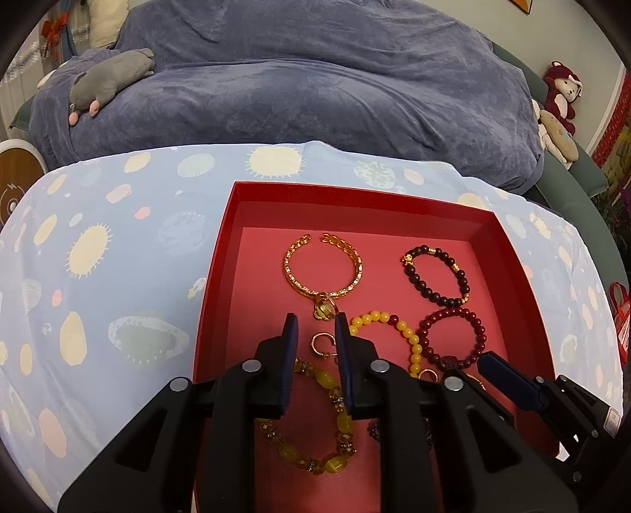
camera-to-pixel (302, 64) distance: 67.6 centimetres
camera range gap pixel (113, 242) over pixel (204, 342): 6.8 centimetres
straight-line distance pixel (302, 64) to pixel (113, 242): 85.8 centimetres
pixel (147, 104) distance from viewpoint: 50.1 centimetres
